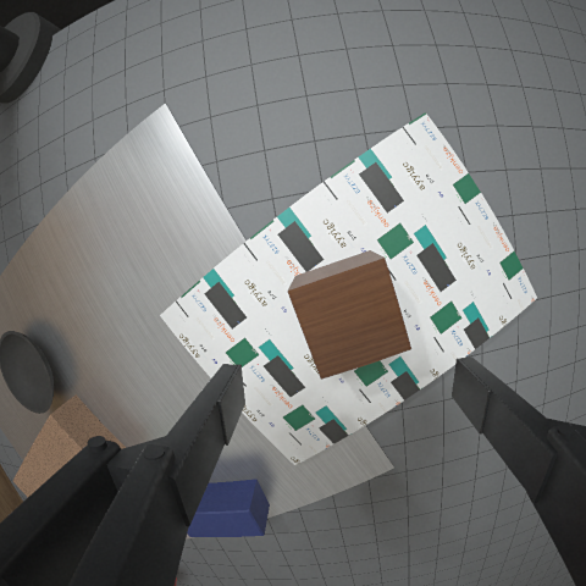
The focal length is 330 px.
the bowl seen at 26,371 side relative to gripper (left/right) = left
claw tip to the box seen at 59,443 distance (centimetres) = 25.5
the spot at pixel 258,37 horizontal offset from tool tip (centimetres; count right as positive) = -5.2
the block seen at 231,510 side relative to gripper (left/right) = left
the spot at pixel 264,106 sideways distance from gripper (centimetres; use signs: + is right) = -4.6
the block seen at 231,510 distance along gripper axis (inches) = 2.6
